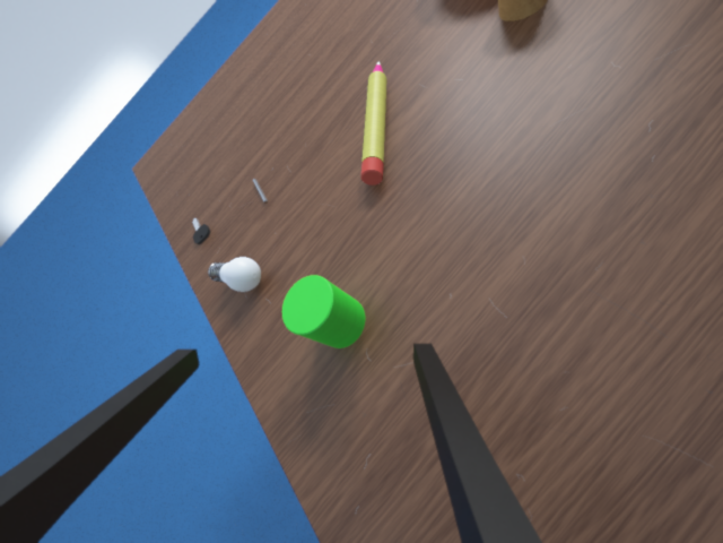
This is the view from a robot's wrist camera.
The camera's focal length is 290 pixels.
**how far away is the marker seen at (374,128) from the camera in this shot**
23.7 centimeters

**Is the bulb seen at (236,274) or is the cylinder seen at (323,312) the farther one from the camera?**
the bulb

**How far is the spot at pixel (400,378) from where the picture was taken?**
16.6 centimeters

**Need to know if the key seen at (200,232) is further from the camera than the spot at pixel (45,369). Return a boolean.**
false

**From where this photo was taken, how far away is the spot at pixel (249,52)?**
48.1 centimeters

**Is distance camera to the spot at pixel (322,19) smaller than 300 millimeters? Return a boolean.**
false

